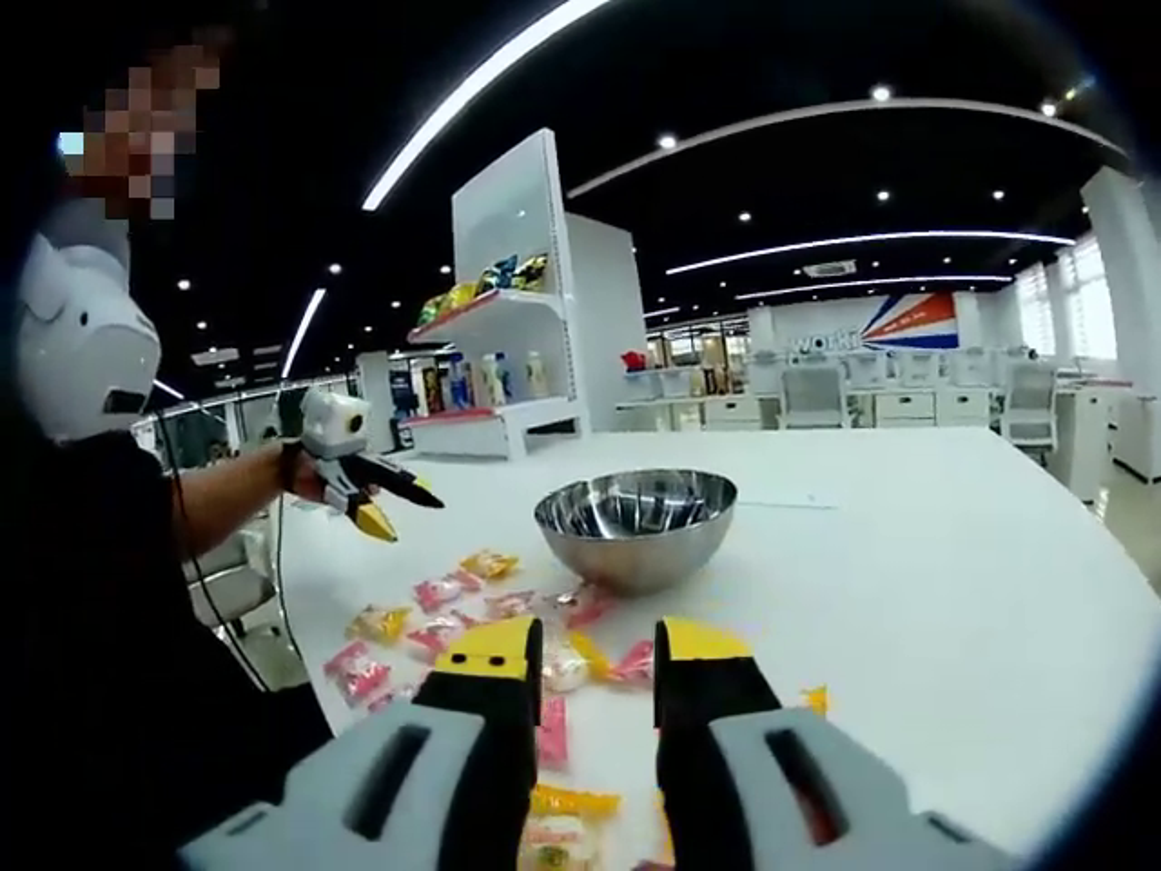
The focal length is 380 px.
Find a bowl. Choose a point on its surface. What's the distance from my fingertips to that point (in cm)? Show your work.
Where the fingertips would meet: at (628, 594), depth: about 12.8 cm
Bowl: at (650, 552), depth: about 28.4 cm
Ahead = object depth - fingertip depth = 28.4 - 12.8 = 15.6 cm
Right of the fingertips: about 3.0 cm
Down from the fingertips: about 3.3 cm
Straight-line distance = sqrt(ahead^2 + right^2 + down^2) = sqrt(15.6^2 + 3.0^2 + 3.3^2) = 16.2 cm
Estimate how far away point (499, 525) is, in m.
0.600
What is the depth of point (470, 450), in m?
1.294
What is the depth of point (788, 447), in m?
0.837
